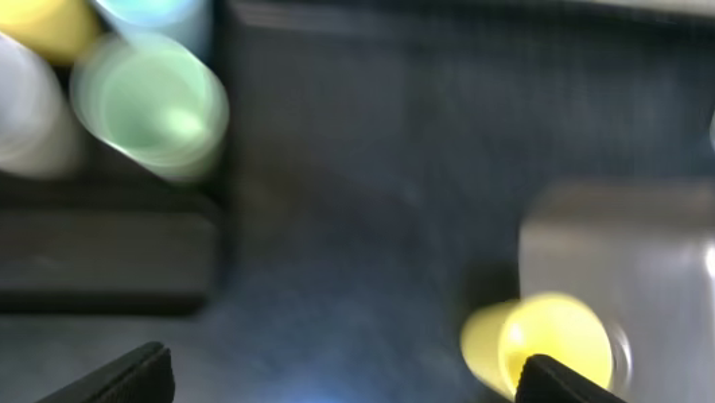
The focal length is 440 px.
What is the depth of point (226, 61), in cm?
38.3
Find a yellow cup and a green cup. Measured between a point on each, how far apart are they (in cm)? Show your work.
Yellow cup: pixel (550, 325), depth ≈ 29.4 cm
Green cup: pixel (148, 93), depth ≈ 28.7 cm
Gap in the image plane ≈ 31.0 cm
Depth gap = 29.4 − 28.7 = 0.7 cm
Straight-line distance = √(gap in the image plane² + depth gap²) = √(31.0² + 0.7²) = 31.0 cm
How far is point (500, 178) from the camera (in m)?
0.41
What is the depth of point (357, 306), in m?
0.36
